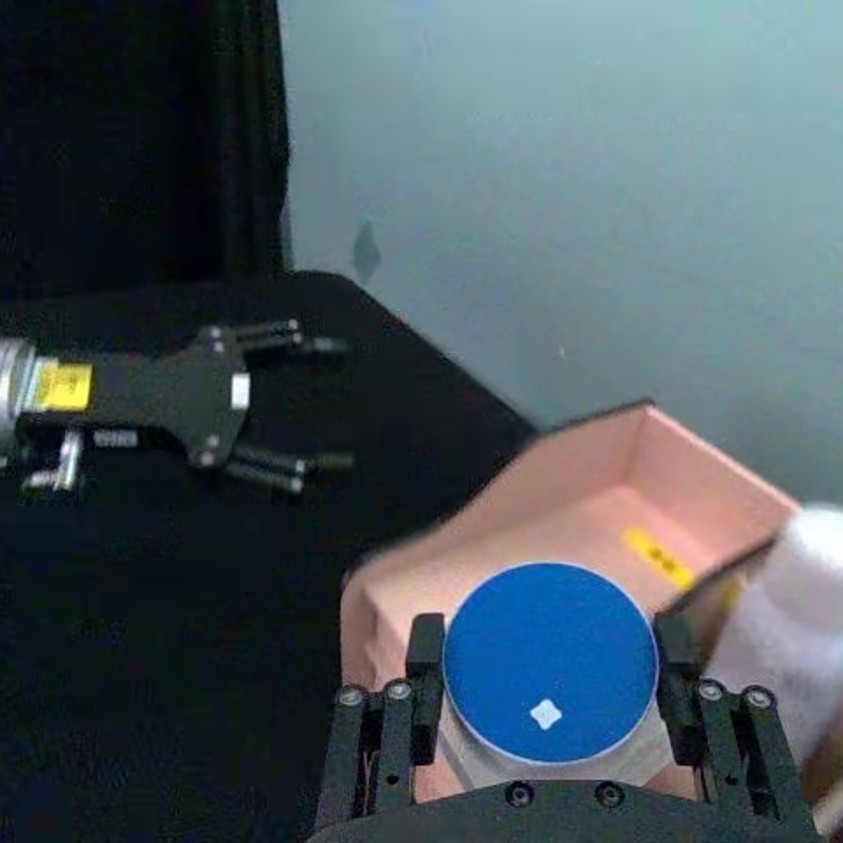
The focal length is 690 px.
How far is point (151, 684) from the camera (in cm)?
35.4
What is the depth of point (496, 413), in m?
0.630
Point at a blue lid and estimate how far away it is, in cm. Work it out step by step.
Location: (548, 662)
Opposite edges: (550, 562), (550, 764)
Apparent size = 764 − 562 = 202 px
Physical size ≈ 4.3 cm
Distance from the camera = focal length × physical size ÷ apparent size = 690 × 4.3 ÷ 202 = 14.7 cm
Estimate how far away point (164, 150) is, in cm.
82.2
